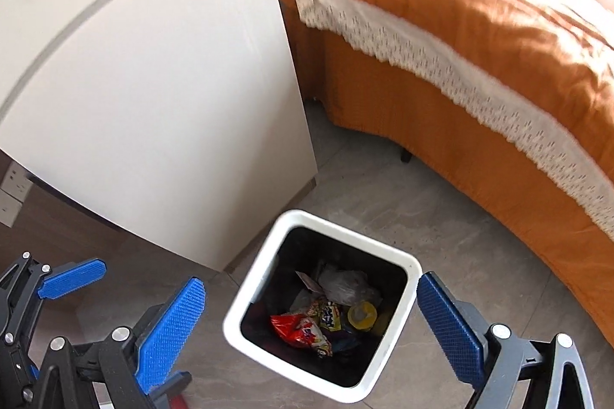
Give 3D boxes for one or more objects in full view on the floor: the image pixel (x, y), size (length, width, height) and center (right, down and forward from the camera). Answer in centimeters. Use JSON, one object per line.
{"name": "white trash bin", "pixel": [298, 239], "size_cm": [21.2, 21.0, 29.6], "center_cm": [3.8, 18.7, 44.0]}

